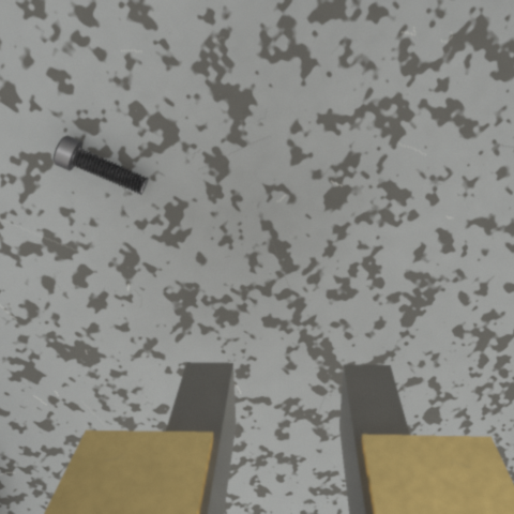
What's the straight-line gap from fingertip to the bolt at (87, 161)? Tell me briefly. Answer: About 140 millimeters.
From the jaws, how far left or right is the surface at (316, 99)? Tell me briefly. Answer: Just about 10 millimeters to the right.
Give me the range from the camera to the surface at (290, 44). Tell me briefly. Answer: Estimated at 185 millimeters.
Find the left/right offset of the surface at (57, 190) relative to the tips of the gripper. Tell me briefly. Answer: Just about 95 millimeters to the left.
The surface at (316, 99): still ahead of the fingertips after they advance 200 millimeters in the direction they face? (Y/N) Answer: N
